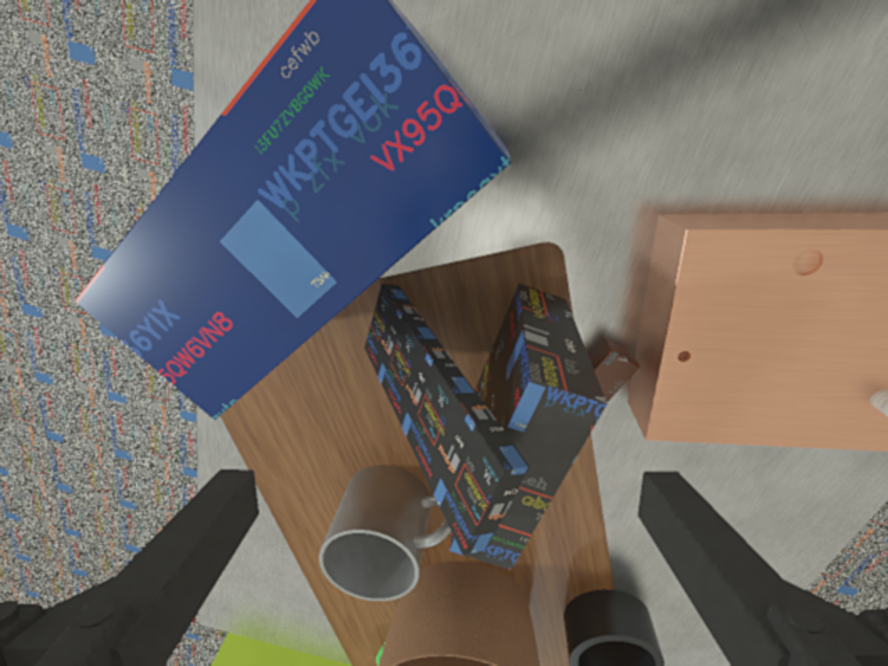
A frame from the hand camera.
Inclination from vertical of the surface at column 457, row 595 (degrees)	6 degrees
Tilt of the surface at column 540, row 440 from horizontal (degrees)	0 degrees
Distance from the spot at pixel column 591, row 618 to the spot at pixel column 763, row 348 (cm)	33 centimeters
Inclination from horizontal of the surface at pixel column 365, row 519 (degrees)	90 degrees
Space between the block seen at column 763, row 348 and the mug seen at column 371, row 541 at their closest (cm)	17 centimeters
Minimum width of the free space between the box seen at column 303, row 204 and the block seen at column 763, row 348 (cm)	12 centimeters
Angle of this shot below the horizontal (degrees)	65 degrees
